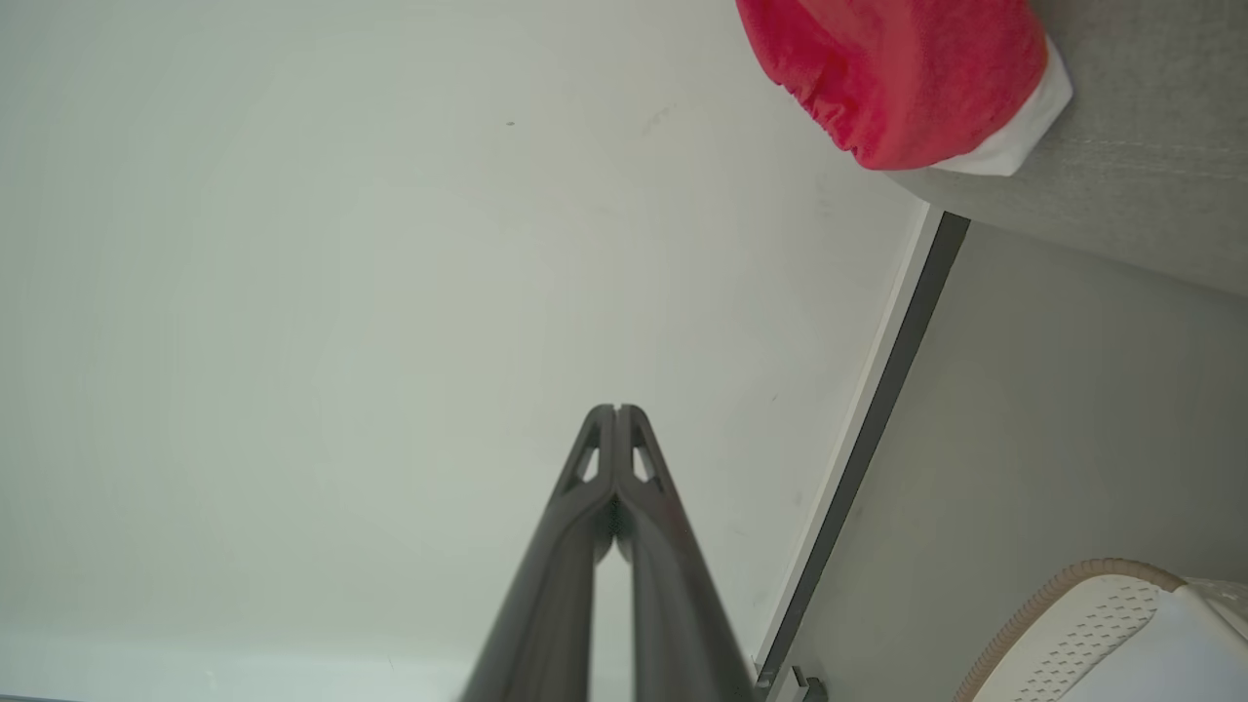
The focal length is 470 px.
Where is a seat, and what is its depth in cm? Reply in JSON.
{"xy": [1141, 175], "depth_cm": 15.6}
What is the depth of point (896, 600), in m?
0.716
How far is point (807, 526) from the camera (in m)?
0.842
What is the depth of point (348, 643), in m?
0.922
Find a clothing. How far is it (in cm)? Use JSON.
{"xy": [896, 79], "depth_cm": 18.5}
